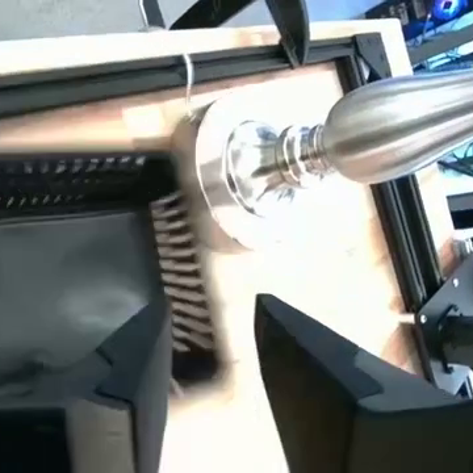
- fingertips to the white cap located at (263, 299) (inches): no white cap in view
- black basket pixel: (0, 289)
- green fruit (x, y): not in this picture
